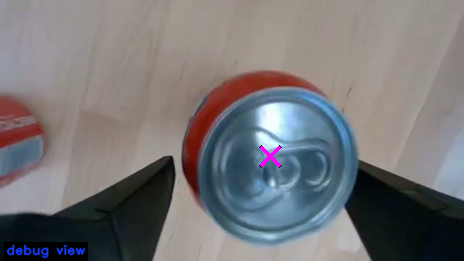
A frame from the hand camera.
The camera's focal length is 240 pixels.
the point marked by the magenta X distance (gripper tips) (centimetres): 3.4
